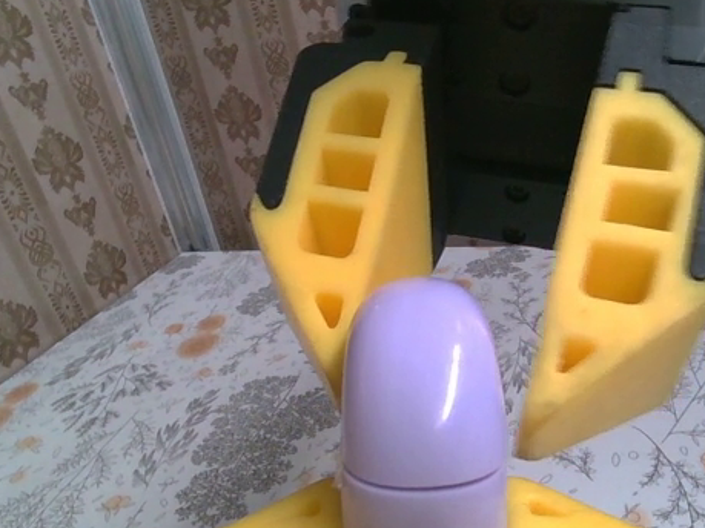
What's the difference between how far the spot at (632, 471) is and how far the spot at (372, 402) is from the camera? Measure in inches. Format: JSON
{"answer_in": 10.5}
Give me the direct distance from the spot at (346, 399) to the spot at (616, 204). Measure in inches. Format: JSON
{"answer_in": 2.3}
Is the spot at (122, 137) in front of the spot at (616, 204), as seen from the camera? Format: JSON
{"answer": false}
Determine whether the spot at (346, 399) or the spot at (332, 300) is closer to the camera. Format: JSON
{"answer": "spot at (346, 399)"}
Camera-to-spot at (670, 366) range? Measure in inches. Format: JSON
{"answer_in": 3.6}
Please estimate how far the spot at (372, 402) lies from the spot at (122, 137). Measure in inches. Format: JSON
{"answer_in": 31.4}
